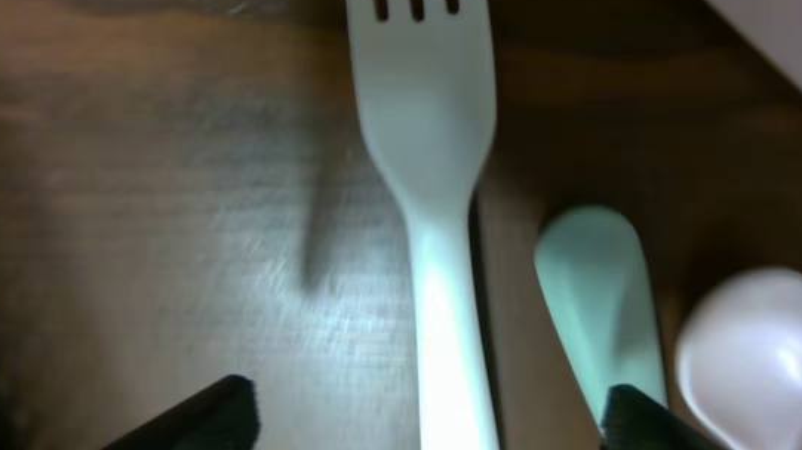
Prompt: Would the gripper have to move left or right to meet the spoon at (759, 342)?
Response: It's right for the spoon at (759, 342).

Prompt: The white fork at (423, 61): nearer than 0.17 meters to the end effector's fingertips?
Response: yes

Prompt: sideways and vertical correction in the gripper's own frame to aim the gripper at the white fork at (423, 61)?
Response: Go 1 millimeter left and 64 millimeters up.

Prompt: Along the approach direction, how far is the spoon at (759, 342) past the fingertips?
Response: The spoon at (759, 342): 22 millimeters.

